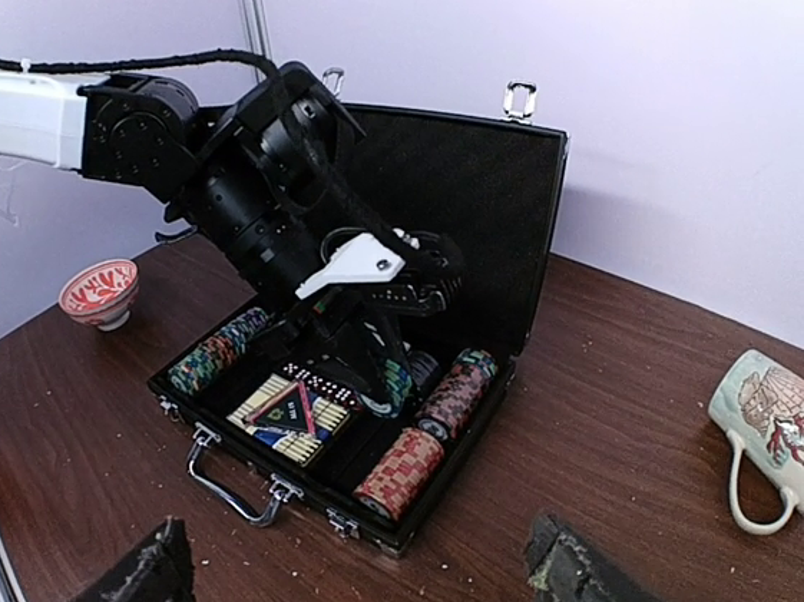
[INFO] remaining stroke from the fingertips to the lid: 14.3 inches
[INFO] gripper lateral delta to the printed mug: 12.9 inches right
[INFO] lateral correction for the lid: 4.3 inches right
[INFO] fingertips to the printed mug along approach axis: 6.7 inches
